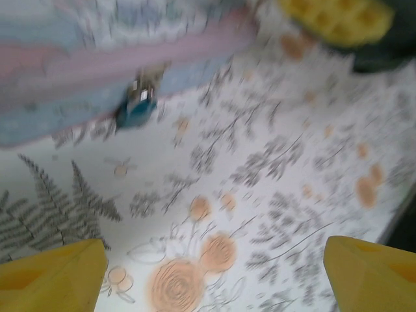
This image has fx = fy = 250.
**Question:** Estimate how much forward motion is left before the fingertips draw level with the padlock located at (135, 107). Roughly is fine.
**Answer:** Around 3 in

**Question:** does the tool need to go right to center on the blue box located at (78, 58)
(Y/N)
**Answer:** N

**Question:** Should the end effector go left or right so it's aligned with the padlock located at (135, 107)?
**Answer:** Left

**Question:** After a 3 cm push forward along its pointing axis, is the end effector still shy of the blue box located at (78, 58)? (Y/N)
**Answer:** Y

